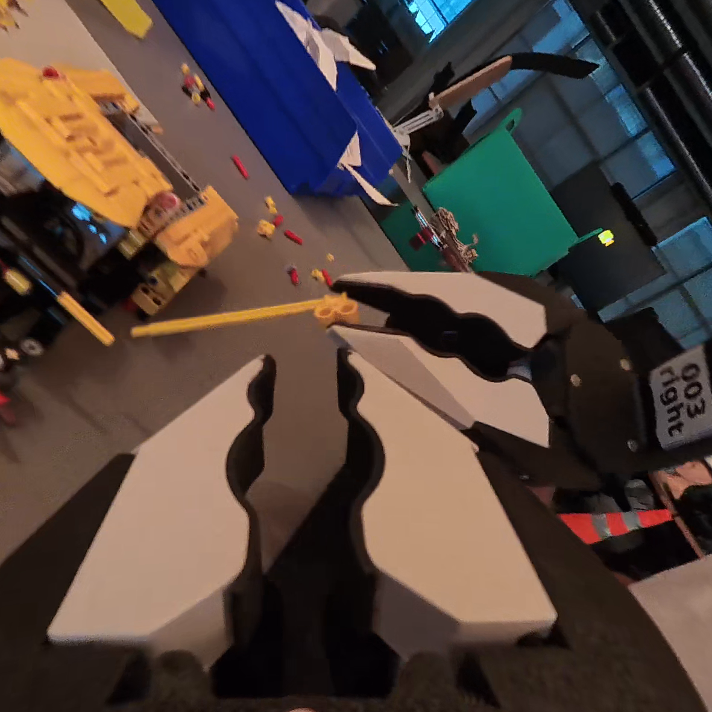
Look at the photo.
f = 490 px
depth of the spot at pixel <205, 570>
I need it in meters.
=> 0.067 meters
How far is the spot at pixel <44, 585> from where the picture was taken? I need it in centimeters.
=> 6.2 centimeters
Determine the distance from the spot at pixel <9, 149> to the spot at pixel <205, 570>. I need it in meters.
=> 0.216 meters
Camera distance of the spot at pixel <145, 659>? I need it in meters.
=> 0.056 meters
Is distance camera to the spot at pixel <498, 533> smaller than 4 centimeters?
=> nope
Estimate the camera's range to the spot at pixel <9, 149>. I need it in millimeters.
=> 200 millimeters
